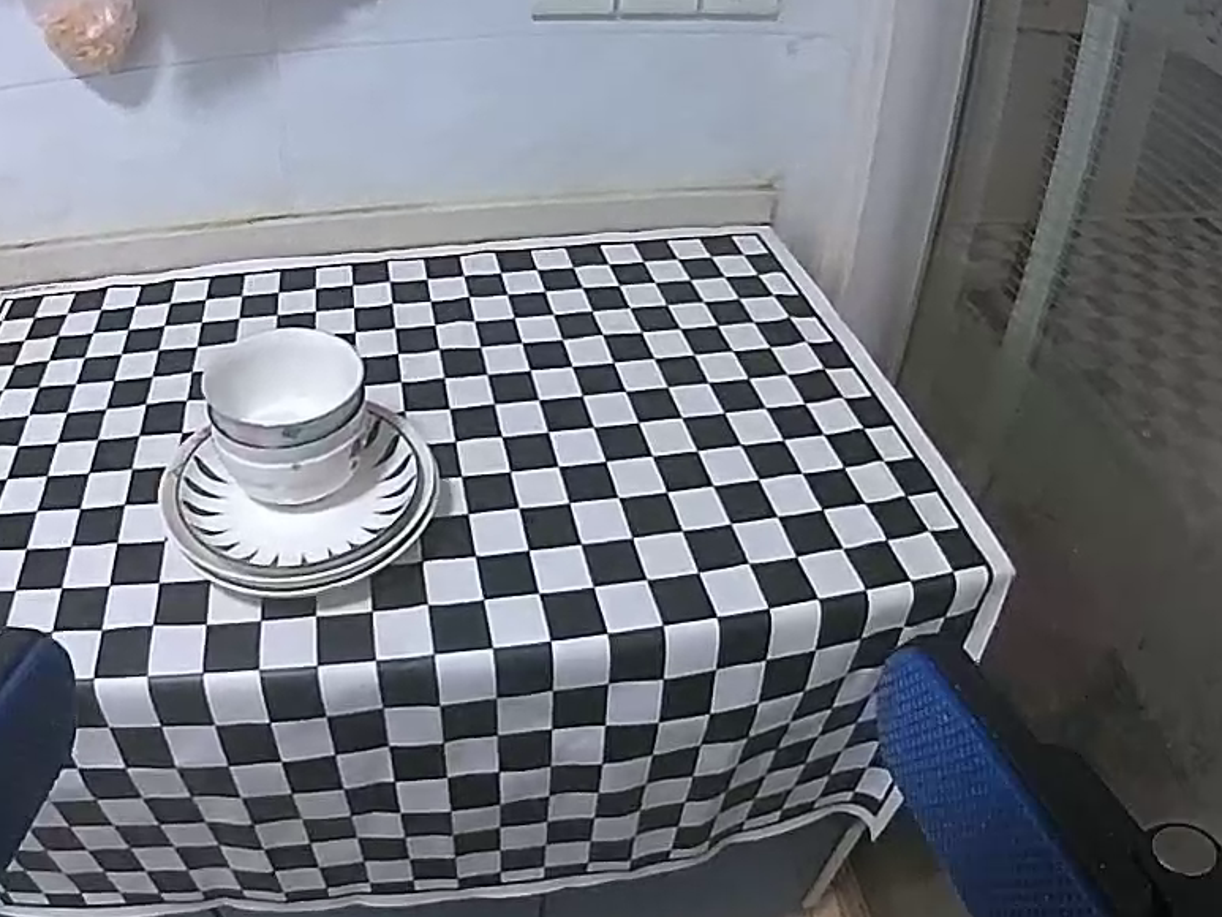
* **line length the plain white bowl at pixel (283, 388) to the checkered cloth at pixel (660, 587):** 28.3 cm
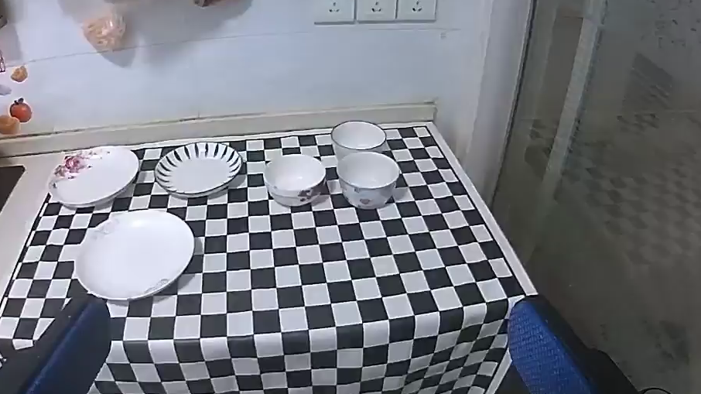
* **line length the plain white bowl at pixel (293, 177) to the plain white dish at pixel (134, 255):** 31.6 cm
